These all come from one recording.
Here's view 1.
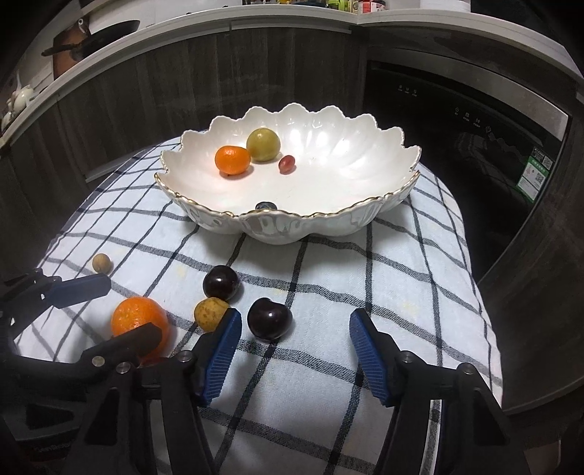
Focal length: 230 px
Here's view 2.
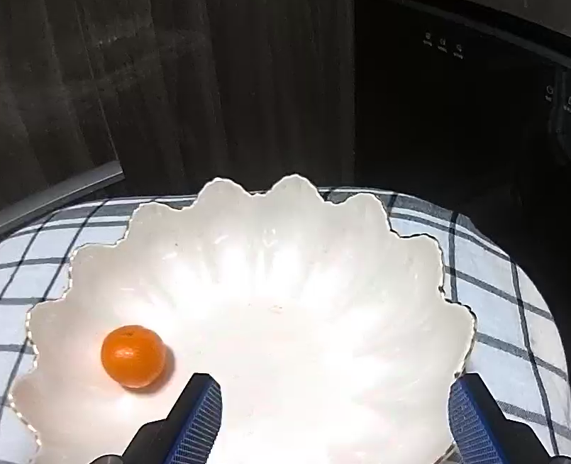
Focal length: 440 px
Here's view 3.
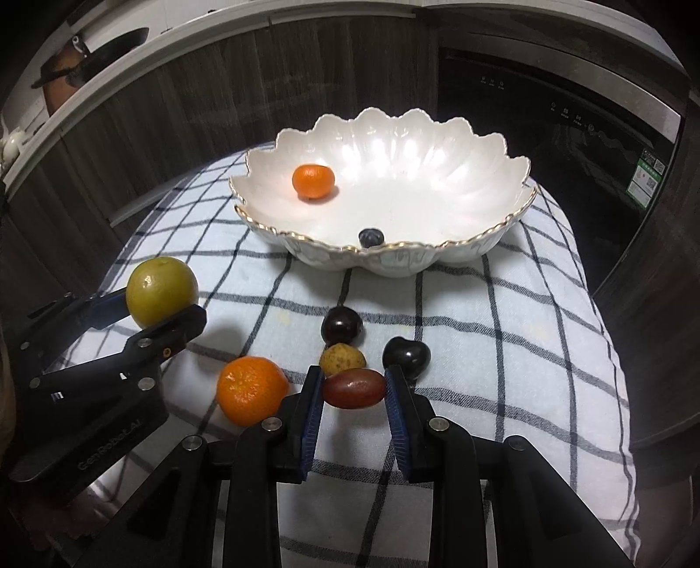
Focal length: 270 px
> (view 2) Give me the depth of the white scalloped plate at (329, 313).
31.4 centimetres
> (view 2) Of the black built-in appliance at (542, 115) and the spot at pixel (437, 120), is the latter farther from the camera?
yep
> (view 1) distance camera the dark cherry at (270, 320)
13.2 centimetres
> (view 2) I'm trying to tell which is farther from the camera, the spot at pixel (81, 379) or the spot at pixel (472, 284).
the spot at pixel (472, 284)
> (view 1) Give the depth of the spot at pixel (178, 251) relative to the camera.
19.7 centimetres
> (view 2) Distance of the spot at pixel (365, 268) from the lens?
30.4 centimetres
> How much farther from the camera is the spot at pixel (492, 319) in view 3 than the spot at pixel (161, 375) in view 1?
11.5 centimetres
